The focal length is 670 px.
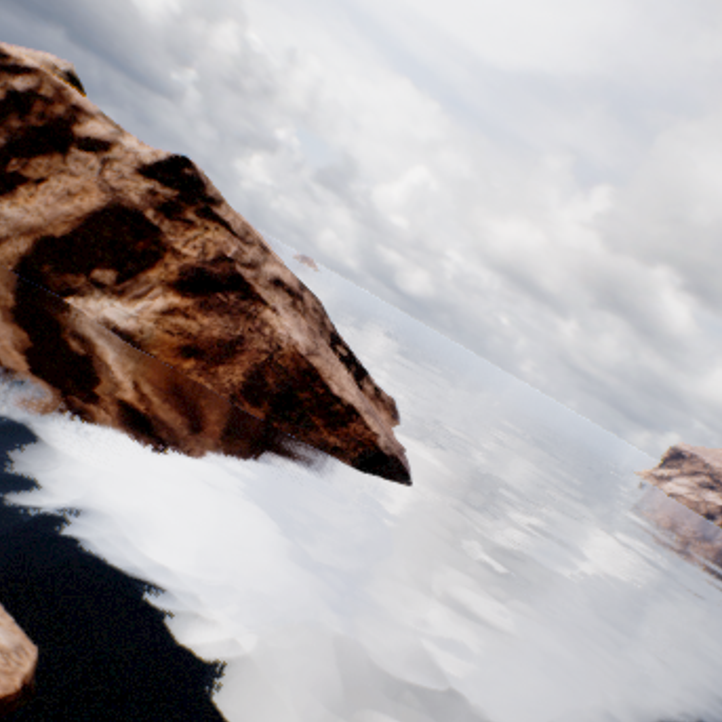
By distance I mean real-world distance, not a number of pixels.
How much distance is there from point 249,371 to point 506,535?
58.7 ft

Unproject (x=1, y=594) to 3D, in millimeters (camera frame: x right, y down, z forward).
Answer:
(-7264, 4730, 12751)

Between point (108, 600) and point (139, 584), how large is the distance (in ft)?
4.16

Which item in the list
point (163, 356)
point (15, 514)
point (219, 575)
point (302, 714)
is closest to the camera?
point (302, 714)

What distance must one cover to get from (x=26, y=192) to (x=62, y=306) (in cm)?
770

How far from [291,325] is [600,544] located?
3249 cm

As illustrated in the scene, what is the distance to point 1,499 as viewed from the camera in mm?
15896

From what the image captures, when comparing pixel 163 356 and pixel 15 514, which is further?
pixel 163 356

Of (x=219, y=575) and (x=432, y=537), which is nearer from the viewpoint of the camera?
(x=219, y=575)

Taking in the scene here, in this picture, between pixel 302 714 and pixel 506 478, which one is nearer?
pixel 302 714

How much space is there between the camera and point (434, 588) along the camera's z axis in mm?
25525

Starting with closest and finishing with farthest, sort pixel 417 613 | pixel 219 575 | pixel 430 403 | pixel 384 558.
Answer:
1. pixel 219 575
2. pixel 417 613
3. pixel 384 558
4. pixel 430 403

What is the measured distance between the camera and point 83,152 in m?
39.1

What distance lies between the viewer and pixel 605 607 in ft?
119

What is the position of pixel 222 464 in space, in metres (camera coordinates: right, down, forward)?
(-5.48, 4.17, 26.02)

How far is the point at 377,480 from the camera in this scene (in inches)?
1403

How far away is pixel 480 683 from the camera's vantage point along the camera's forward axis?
2003 centimetres

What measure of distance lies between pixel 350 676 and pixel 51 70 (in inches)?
1685

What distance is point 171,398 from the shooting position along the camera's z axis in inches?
1196

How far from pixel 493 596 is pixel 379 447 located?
35.6ft

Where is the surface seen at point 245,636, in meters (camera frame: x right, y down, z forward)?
(-2.87, 6.88, 15.78)

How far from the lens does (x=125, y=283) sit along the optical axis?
1457 inches

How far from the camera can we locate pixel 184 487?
72.7 ft
